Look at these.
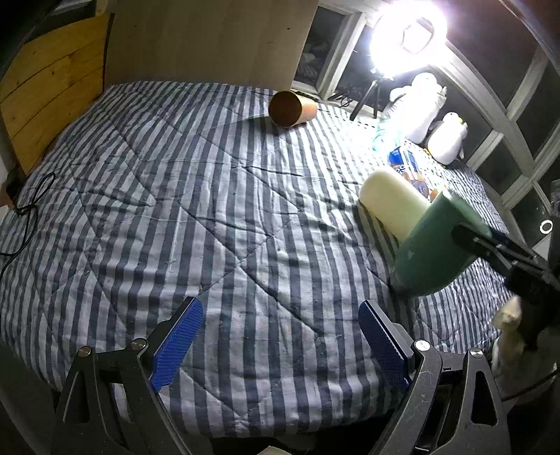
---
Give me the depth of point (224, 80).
43.7 centimetres
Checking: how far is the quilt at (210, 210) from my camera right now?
23.0 centimetres
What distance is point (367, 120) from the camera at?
56.9 centimetres
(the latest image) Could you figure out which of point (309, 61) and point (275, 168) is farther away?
point (309, 61)
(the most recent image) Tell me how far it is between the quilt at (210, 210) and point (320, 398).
22.2 centimetres
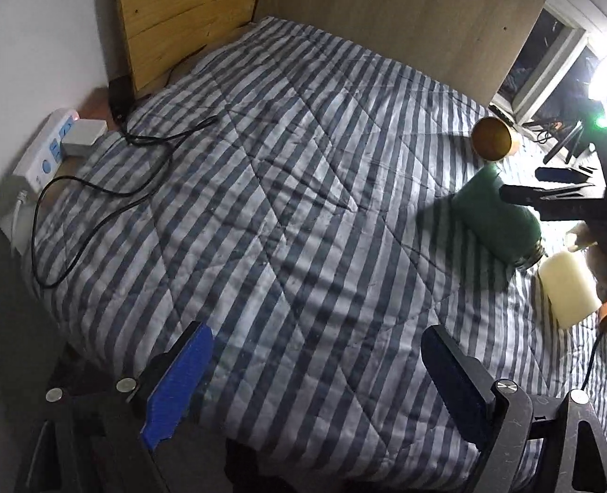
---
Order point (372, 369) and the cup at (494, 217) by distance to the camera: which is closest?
point (372, 369)
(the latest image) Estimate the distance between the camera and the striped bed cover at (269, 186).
27.9 centimetres
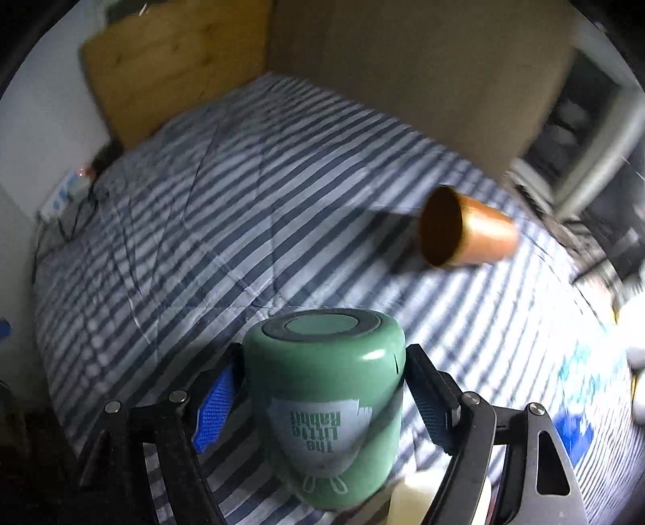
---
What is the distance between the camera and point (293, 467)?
8.6 centimetres
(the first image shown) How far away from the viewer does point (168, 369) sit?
6.7 centimetres
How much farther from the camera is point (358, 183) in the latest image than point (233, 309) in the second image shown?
4.4 centimetres
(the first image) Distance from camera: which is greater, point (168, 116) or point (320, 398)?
point (168, 116)
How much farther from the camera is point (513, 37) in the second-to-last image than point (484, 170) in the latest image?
5.3 centimetres
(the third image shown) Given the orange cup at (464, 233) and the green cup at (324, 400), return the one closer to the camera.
the green cup
